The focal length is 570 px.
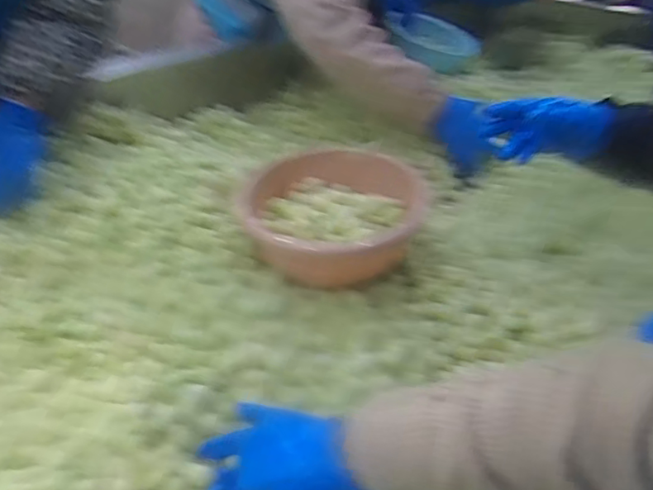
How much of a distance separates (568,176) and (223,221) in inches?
23.35

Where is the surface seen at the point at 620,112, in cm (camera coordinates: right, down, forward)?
(34.2, -15.4, 69.3)

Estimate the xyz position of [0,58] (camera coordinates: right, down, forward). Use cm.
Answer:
(-42.2, -24.1, 72.3)

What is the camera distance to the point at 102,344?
0.639 m

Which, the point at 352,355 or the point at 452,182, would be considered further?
the point at 452,182

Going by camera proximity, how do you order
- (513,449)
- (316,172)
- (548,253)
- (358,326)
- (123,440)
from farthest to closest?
1. (548,253)
2. (316,172)
3. (358,326)
4. (123,440)
5. (513,449)

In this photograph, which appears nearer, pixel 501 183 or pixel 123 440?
pixel 123 440

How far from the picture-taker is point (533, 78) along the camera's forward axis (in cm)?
155.9

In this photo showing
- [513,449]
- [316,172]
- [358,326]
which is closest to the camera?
[513,449]

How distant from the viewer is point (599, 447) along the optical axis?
358 millimetres

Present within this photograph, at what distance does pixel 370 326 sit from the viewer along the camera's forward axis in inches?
25.94

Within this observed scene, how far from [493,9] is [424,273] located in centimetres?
103.0

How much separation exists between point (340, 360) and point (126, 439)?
23.0 cm

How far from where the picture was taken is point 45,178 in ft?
2.503

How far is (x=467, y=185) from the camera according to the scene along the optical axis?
1097 mm

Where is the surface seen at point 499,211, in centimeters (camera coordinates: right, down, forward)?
(29.1, -5.6, 98.4)

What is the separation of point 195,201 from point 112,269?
143 mm

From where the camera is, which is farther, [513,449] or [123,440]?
[123,440]

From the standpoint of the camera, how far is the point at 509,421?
0.397 m

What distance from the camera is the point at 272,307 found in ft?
2.194

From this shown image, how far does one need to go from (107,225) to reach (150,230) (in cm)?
5.8

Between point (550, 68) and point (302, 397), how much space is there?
4.366 ft

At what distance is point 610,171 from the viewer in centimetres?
71.1
